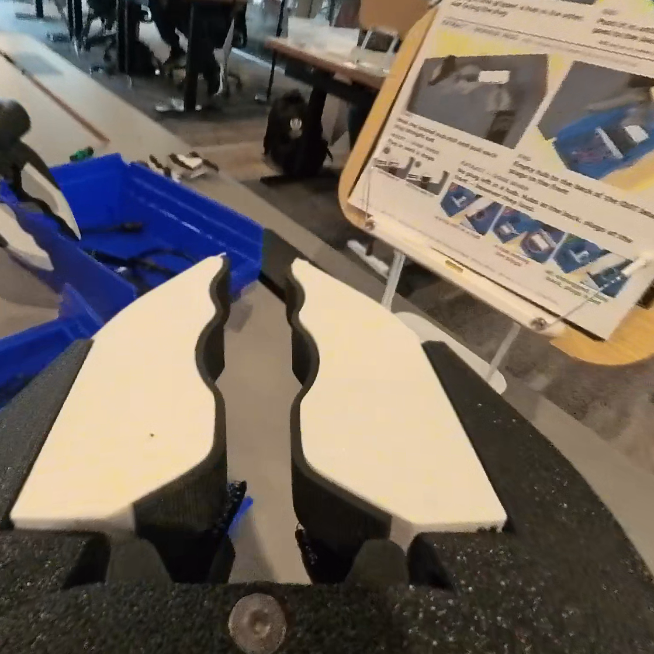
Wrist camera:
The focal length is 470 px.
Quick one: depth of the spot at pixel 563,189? 16.9 in
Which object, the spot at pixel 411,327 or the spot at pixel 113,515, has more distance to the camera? the spot at pixel 411,327
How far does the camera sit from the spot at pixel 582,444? 23.1 in
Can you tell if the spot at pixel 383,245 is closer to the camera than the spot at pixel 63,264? no
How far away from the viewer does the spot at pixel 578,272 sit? 17.0 in
